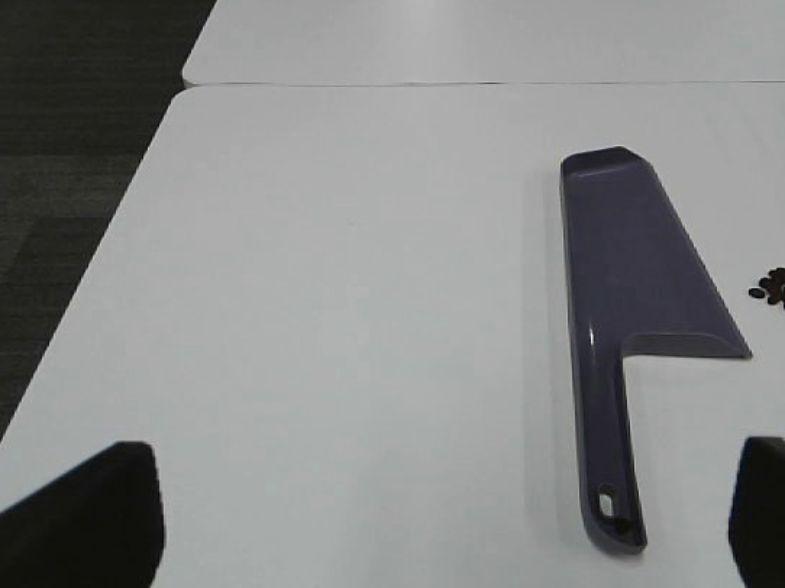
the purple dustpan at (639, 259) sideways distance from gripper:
right: 0.14 m
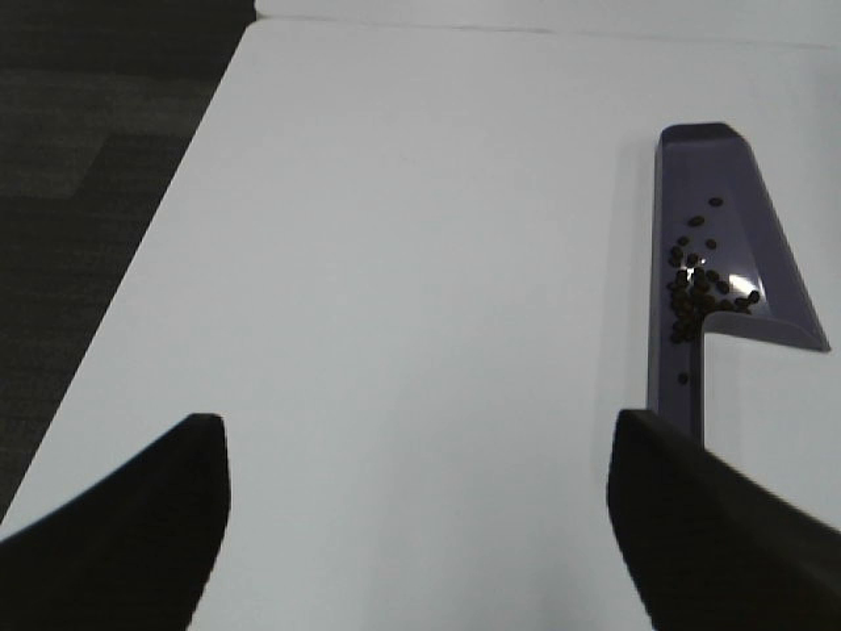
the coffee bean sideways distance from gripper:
right: 0.20 m
